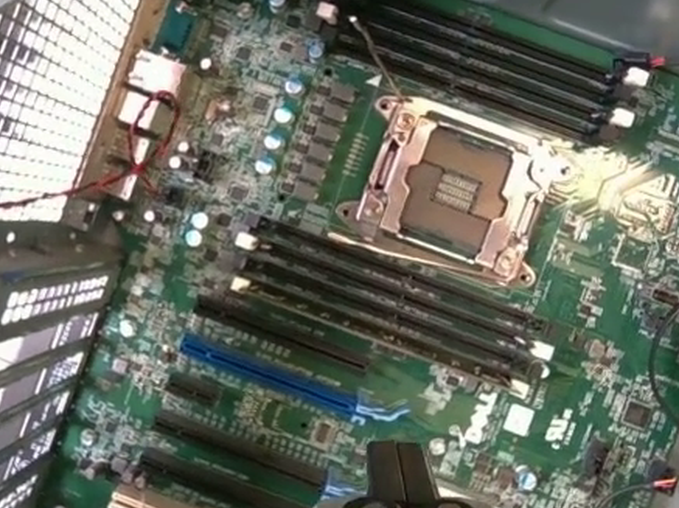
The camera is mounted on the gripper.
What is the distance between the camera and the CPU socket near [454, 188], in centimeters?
~29.7cm
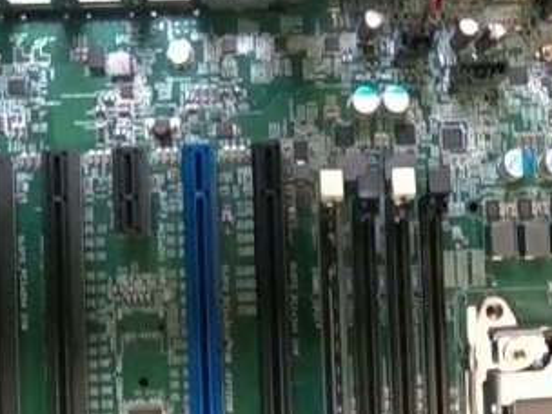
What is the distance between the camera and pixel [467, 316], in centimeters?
~21.4cm
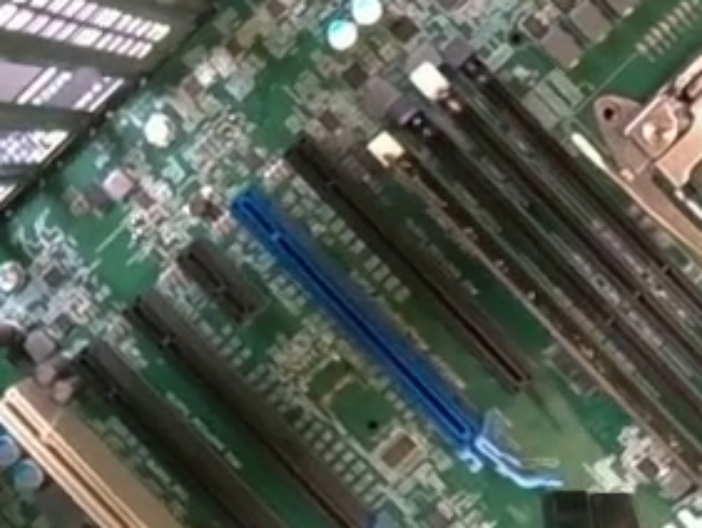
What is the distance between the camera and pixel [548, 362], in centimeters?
~26.9cm
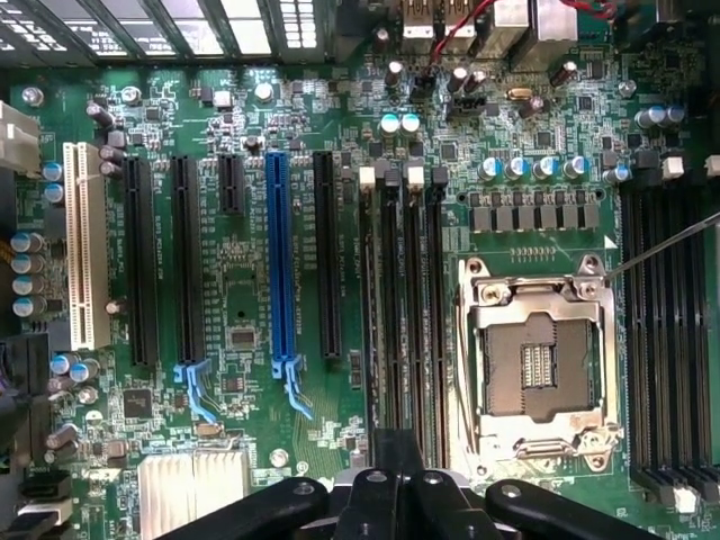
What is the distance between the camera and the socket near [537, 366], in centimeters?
~20.4cm
